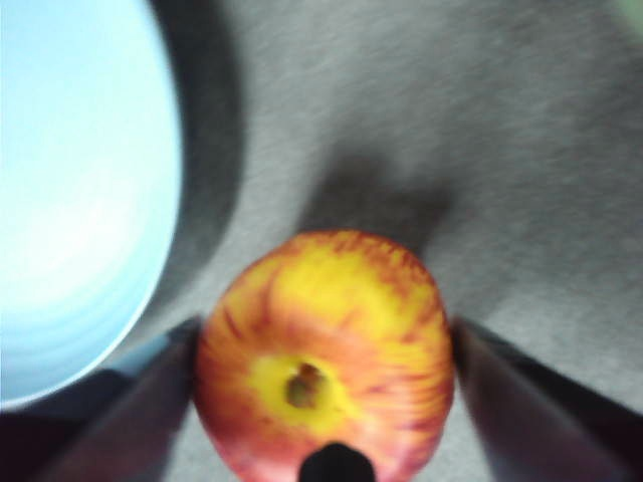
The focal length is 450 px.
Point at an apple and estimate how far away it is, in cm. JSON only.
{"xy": [325, 348], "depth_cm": 10.2}
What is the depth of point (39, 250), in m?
0.172
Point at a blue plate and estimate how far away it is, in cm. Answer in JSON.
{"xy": [90, 181], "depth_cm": 16.3}
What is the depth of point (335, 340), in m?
0.101
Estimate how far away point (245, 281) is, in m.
0.112
